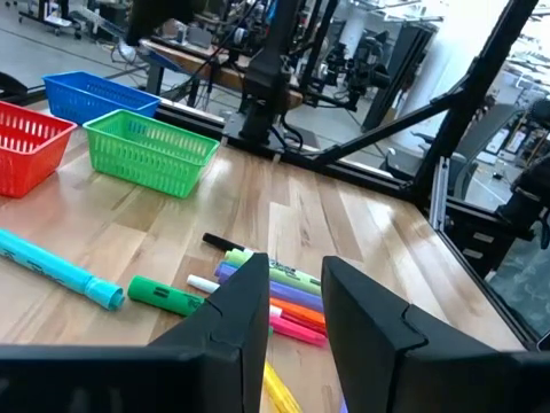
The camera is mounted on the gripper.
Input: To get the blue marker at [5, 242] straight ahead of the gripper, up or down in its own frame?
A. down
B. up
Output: A.
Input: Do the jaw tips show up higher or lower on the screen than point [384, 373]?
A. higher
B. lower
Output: A.
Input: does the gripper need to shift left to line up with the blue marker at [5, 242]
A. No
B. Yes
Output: B.
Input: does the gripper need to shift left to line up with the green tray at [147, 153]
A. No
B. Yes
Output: B.
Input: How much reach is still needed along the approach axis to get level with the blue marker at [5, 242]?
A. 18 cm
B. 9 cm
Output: A.
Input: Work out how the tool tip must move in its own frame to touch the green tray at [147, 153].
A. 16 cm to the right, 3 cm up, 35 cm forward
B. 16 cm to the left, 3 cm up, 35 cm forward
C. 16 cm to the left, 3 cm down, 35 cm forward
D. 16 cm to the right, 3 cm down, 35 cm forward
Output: C.
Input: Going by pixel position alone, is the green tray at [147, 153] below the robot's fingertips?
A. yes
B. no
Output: B.
